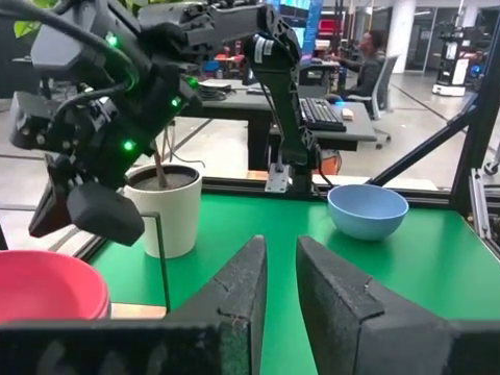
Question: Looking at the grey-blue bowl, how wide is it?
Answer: 14 cm.

